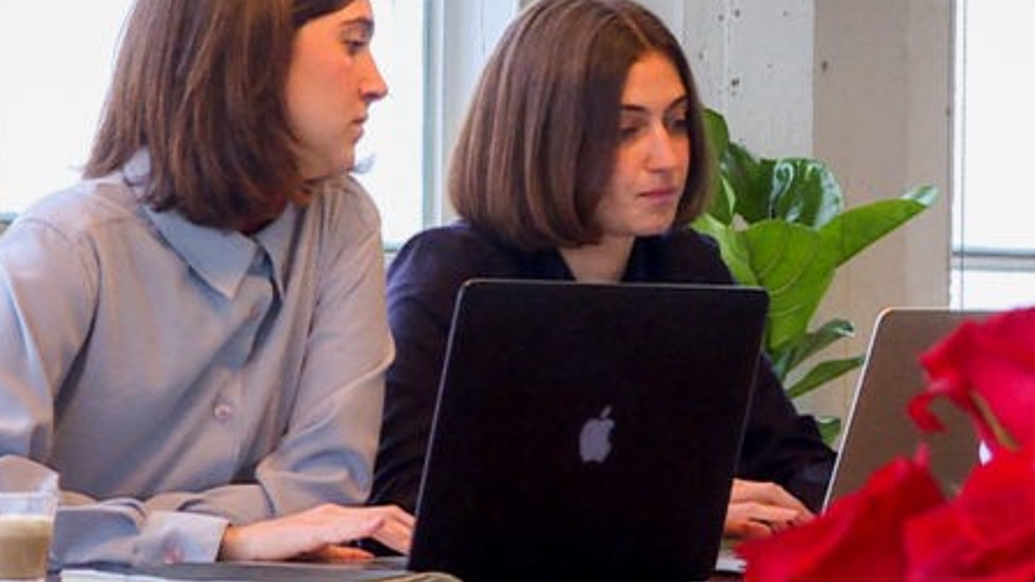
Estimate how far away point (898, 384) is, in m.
3.125
